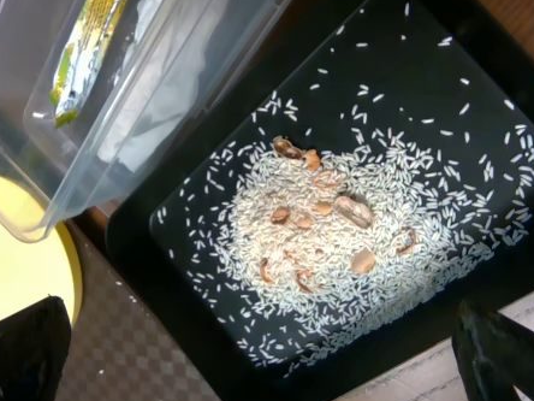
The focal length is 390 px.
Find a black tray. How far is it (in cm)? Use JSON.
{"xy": [526, 265], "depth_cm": 21.6}
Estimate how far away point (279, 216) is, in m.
0.271
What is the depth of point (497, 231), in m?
0.227
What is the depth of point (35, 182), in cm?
26.1
